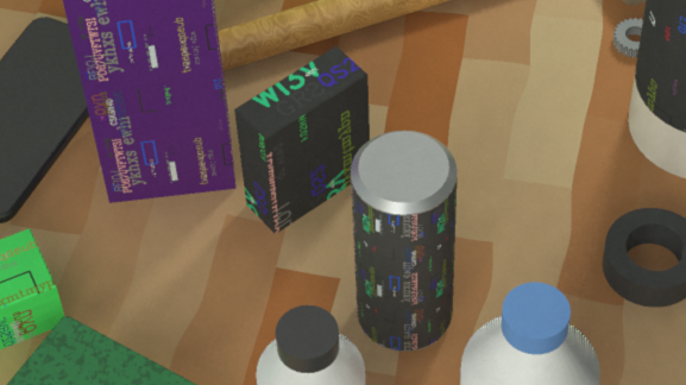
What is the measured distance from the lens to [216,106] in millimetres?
956

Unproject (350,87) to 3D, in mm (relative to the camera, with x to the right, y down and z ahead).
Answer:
(4, -58, 948)

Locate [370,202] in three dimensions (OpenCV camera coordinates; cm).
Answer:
(1.3, 0.5, 84.5)

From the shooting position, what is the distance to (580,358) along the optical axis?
78.7cm

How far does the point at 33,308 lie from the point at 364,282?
18.4 cm

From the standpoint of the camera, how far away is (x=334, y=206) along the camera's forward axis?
39.68 inches

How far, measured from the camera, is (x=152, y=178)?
1000mm

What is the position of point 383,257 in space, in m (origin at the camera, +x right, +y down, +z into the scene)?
(0.020, 0.033, 0.874)

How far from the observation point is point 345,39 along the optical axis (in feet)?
3.566

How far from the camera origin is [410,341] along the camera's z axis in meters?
0.933

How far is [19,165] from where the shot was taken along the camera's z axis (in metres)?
1.023

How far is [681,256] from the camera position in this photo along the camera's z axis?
96.7 cm

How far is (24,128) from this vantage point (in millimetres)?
1040
